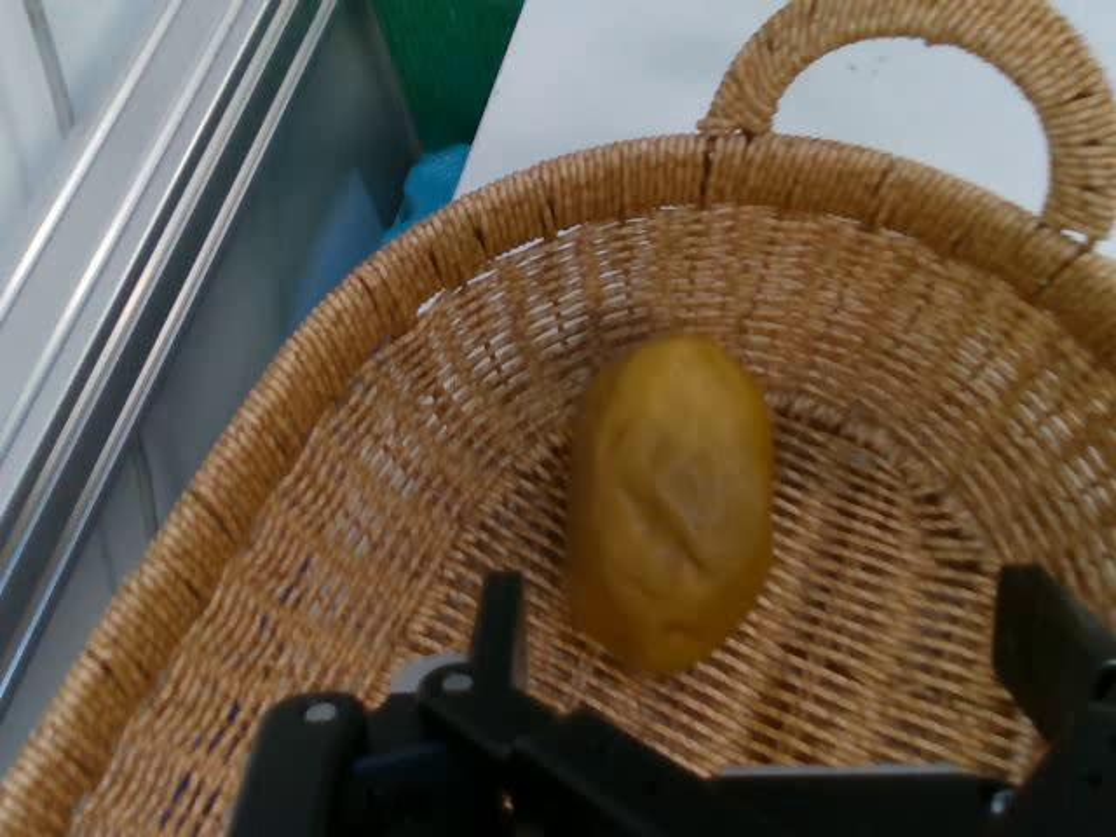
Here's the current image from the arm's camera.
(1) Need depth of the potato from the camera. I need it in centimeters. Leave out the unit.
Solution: 26.4
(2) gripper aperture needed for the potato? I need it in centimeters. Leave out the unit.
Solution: 5.3
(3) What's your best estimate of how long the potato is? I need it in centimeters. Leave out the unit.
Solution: 9.0
